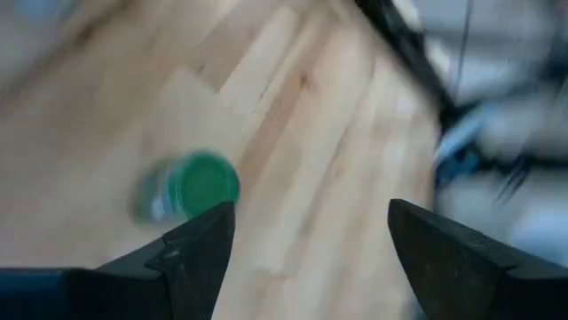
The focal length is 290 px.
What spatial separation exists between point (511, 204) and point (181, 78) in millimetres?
608

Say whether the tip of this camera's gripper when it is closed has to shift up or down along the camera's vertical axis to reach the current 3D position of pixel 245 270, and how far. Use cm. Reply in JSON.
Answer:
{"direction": "down", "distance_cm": 8.8}

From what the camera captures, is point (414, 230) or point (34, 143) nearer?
point (414, 230)

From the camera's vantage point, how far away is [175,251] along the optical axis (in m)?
0.066

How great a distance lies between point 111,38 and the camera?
0.239 metres

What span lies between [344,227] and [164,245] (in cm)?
33.4

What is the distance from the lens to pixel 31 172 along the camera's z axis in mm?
195

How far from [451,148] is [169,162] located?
1.872ft

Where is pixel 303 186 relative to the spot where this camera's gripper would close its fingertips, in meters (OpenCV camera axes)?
(0.010, 0.009, 0.236)

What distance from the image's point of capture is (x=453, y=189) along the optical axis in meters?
0.597

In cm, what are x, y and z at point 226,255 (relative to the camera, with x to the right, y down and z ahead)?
(-1.9, 3.0, 9.4)

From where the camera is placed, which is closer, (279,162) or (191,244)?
(191,244)

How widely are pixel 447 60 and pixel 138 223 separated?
24.16 inches

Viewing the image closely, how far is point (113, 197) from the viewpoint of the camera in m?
0.223

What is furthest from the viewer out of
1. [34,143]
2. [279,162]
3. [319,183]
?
[319,183]

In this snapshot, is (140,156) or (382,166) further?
(382,166)

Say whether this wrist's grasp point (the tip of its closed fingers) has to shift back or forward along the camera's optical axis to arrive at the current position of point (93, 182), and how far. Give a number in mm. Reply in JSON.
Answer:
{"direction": "forward", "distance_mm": 107}

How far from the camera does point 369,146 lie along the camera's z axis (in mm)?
438

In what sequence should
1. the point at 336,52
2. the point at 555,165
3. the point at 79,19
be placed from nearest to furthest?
the point at 79,19 → the point at 336,52 → the point at 555,165

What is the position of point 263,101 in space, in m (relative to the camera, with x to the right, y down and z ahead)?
(-0.026, -0.069, 0.327)

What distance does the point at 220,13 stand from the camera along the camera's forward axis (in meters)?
0.310

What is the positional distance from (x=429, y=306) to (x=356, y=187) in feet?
1.072

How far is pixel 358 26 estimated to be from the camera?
469mm

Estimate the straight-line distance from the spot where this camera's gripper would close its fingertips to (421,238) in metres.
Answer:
0.039

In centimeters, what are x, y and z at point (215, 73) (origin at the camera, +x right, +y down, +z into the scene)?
(-7.3, -9.2, 29.5)

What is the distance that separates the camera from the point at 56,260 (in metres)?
0.196

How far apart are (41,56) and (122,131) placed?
0.074 metres
